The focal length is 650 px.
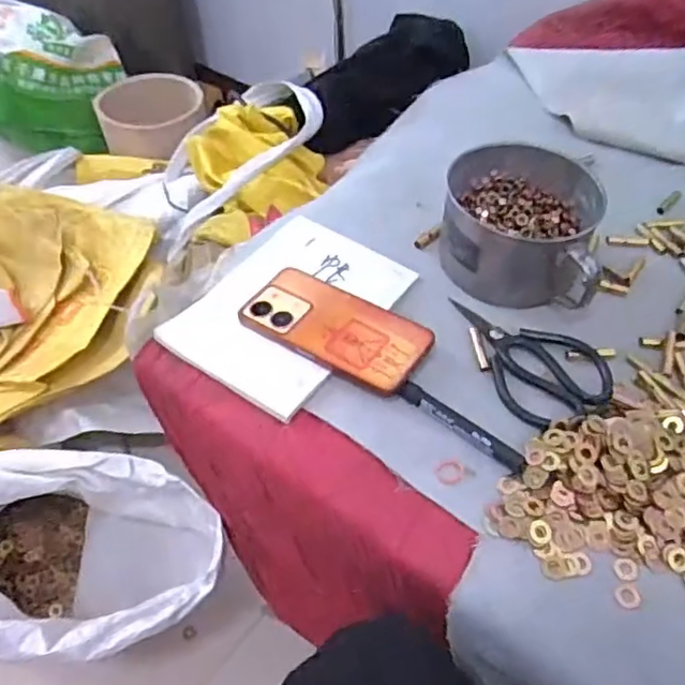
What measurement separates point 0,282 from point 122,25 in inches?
25.26

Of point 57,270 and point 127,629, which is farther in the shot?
point 57,270

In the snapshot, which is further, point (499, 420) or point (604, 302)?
point (604, 302)

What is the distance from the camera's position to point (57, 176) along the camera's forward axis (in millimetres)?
1302

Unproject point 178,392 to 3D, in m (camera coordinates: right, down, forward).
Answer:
(-0.135, 0.041, 0.552)

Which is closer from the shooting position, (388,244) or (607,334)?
(607,334)

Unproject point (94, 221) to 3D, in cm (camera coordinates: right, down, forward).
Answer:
(-39.7, -19.6, 107.7)

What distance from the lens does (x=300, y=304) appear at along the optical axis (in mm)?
587

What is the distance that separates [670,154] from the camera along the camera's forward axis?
2.377ft

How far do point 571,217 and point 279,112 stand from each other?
523mm

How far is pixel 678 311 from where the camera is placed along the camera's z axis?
23.57 inches

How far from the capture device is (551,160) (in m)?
0.601

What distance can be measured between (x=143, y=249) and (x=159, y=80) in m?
0.503

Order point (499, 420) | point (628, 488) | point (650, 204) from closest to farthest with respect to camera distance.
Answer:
point (628, 488) < point (499, 420) < point (650, 204)

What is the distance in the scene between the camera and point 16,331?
1.004 meters

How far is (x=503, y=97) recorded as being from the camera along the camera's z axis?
0.741 m

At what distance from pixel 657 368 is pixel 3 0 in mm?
1430

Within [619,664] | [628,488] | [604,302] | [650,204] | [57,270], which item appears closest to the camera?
[619,664]

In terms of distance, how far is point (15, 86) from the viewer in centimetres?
128.4

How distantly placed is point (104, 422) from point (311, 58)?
2.806 ft

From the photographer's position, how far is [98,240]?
1.059 meters

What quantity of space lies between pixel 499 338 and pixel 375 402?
128 millimetres

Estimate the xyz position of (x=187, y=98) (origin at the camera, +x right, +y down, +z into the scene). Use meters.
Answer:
(-0.312, -0.493, 1.327)
